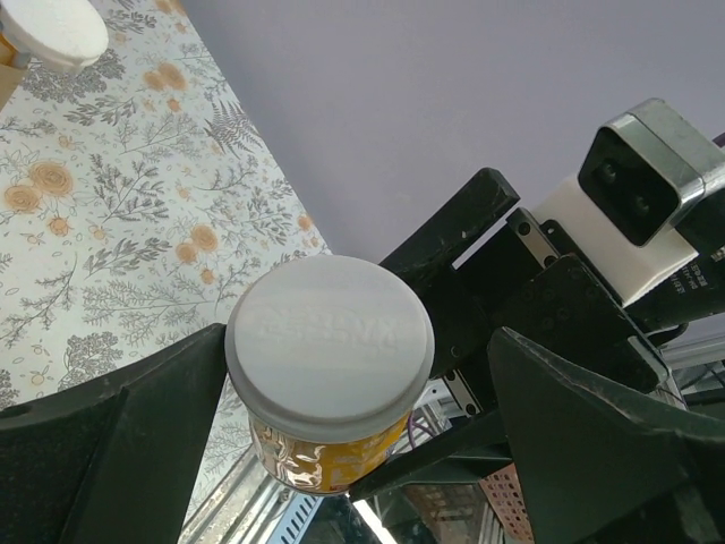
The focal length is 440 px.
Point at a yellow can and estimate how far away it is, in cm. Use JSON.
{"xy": [329, 348], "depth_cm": 13.4}
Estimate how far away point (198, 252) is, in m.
0.575
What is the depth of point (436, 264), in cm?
20.7
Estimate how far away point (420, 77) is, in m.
0.691
